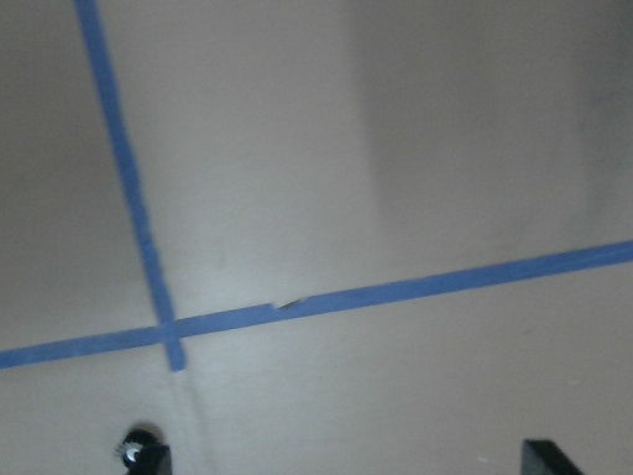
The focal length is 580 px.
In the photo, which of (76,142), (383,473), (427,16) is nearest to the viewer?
(427,16)

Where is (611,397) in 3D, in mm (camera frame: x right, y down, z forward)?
(144, 78, 283)

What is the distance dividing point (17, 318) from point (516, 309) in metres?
0.247

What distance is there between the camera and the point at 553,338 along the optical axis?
10.88 inches

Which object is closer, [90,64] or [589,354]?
[90,64]

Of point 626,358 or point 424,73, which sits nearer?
point 424,73

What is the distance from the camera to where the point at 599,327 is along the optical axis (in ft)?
0.897

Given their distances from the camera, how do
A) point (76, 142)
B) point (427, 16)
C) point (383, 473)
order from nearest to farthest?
point (427, 16) → point (76, 142) → point (383, 473)

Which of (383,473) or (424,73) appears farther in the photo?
(383,473)

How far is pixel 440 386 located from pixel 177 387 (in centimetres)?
13.4

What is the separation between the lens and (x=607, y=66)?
0.243 m

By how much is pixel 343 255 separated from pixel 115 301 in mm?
116

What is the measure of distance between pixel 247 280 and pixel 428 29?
13.8 cm

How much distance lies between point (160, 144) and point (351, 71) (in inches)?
3.63

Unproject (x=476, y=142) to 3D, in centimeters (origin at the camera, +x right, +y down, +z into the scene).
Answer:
(7.0, -4.1, 25.4)

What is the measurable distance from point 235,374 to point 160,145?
11.9 cm

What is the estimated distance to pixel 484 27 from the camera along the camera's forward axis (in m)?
0.242

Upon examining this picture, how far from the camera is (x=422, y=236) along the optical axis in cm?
26.7

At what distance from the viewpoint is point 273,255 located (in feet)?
0.896

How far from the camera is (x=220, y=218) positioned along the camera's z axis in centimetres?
27.0

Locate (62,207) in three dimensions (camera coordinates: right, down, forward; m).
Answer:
(-0.122, -0.015, 0.272)

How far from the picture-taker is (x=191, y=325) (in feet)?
0.934

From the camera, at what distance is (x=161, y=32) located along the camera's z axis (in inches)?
9.80
